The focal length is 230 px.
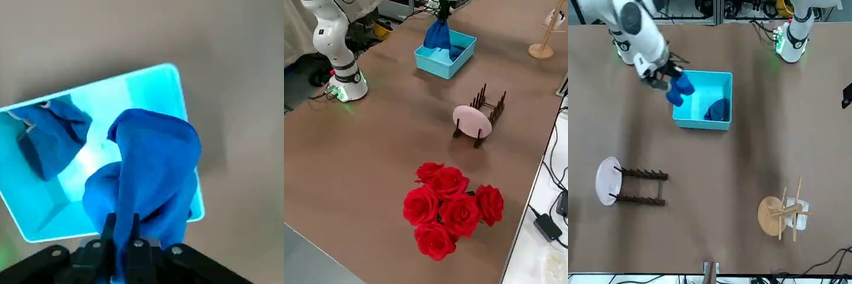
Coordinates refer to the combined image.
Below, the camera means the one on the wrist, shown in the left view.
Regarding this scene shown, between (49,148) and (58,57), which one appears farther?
(49,148)

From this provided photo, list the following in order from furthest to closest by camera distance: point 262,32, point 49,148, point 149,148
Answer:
point 49,148, point 262,32, point 149,148

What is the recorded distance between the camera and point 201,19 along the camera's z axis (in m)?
0.346

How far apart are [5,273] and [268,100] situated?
41.2 cm

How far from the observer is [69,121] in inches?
16.07

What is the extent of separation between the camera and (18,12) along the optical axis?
14.26 inches

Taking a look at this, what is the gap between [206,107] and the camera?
394mm

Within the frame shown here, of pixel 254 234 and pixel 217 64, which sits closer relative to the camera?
pixel 217 64

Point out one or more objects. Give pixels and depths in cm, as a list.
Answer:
- cyan box (44, 221): 44.3 cm

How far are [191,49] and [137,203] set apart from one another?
297mm

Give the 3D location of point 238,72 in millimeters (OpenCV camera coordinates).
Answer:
(154, -113, 369)

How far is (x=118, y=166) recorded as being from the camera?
0.186 metres

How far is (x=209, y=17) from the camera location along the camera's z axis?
34.5cm

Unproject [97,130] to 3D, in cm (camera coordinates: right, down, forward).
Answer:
(-8.3, -2.1, 42.5)

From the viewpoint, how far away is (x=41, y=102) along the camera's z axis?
1.253 ft

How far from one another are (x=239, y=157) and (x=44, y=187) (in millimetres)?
387

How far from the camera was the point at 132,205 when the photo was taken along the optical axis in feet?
0.446

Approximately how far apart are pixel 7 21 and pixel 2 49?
0.156 feet
